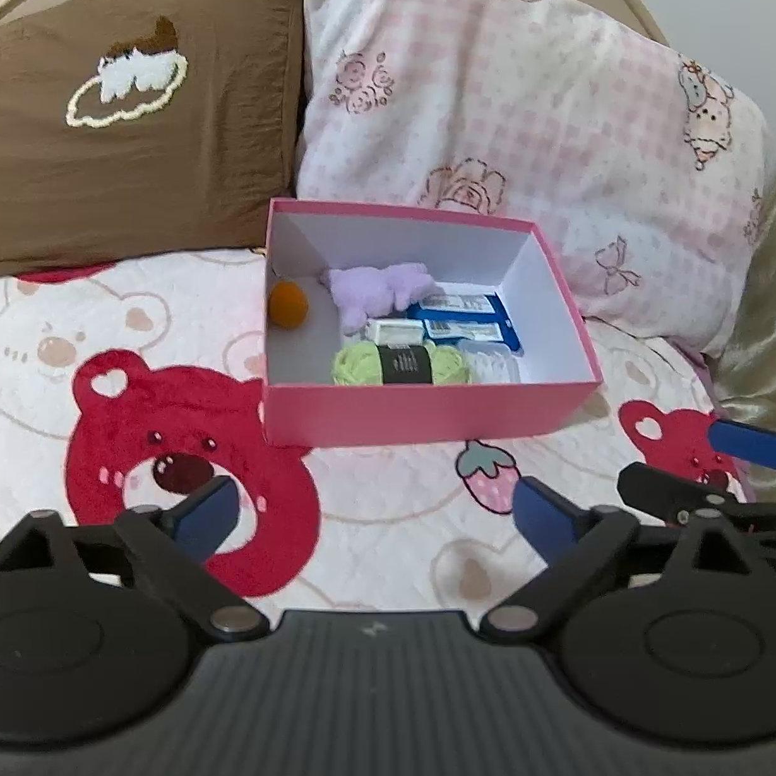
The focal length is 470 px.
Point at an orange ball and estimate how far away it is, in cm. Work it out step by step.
Pixel: (288, 302)
Edge pixels: (287, 280), (287, 329)
Size in the image = 329 − 280 = 49 px
Real size ≈ 5.0 cm
Distance = focal length × real size ÷ size in the image = 470 × 5.0 ÷ 49 = 48.0 cm
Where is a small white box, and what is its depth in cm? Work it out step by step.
Pixel: (394, 330)
Edge pixels: (365, 332), (424, 332)
Size in the image = 424 − 365 = 59 px
Real size ≈ 5.2 cm
Distance = focal length × real size ÷ size in the image = 470 × 5.2 ÷ 59 = 41.4 cm
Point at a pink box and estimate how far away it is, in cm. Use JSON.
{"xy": [429, 412], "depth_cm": 37.2}
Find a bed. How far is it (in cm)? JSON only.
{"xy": [19, 374], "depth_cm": 37.8}
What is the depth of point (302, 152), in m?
0.504
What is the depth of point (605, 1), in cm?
38.5
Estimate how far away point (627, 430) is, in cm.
47.1
